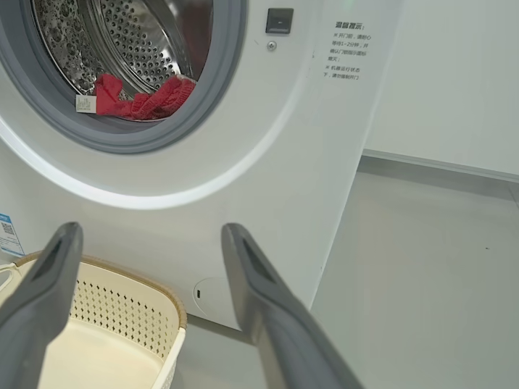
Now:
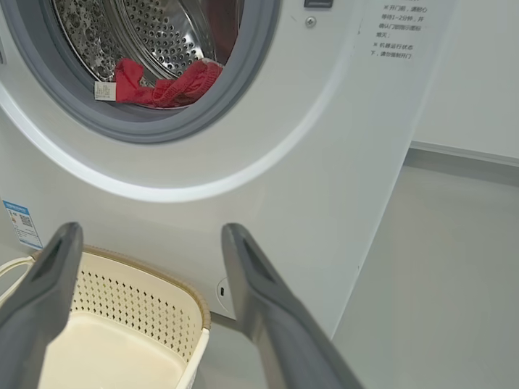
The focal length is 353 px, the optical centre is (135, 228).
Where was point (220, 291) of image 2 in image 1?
[197, 293]
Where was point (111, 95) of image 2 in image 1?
[92, 108]
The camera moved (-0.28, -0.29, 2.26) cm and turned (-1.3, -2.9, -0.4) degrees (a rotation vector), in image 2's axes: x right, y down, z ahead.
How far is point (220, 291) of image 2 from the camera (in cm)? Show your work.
In image 1: (197, 293)
Lens distortion: small
With the camera's turn undone = (197, 293) rotated by (1.3, 2.9, 0.4) degrees = (215, 286)
Shift in x = 215 − 220 = -5 px, too small to triangulate
Depth by eye ≈ 49.5 cm
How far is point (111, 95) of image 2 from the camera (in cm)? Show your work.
In image 1: (92, 108)
Lens distortion: small
With the camera's turn undone = (92, 108) rotated by (1.3, 2.9, 0.4) degrees = (111, 99)
Shift in y = 99 − 95 = 4 px, too small to triangulate
Depth by eye ≈ 46.6 cm
